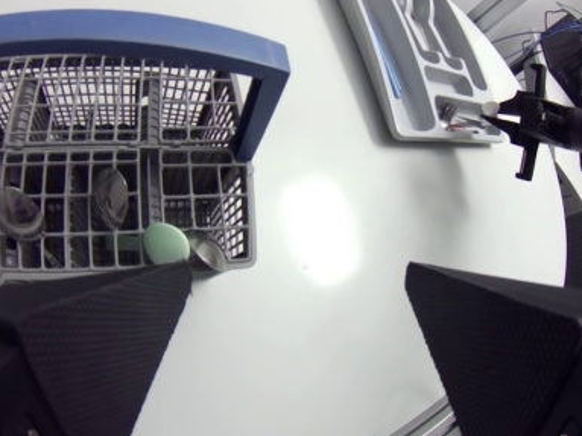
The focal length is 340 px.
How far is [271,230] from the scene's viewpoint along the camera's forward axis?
335 mm

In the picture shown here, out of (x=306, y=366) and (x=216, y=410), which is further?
(x=306, y=366)

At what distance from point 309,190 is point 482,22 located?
769 mm

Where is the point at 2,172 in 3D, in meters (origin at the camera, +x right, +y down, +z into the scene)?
(-0.166, -0.021, 0.145)

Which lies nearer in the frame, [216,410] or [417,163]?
[216,410]

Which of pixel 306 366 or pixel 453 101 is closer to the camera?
pixel 306 366

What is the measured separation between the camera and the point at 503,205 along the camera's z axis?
0.512 meters

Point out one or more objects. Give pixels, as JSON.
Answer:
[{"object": "cutlery basket", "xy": [78, 101]}]

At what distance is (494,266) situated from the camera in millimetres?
461

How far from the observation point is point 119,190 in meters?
0.160

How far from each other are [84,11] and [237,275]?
25.5 centimetres

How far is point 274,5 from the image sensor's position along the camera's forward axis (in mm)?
423

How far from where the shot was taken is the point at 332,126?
1.311 feet

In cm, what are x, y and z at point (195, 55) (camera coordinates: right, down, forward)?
(-3.5, -5.8, 11.1)

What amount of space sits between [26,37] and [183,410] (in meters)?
0.291

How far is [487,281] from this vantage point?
74mm

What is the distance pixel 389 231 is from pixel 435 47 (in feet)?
1.277

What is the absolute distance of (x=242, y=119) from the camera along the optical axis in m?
0.178
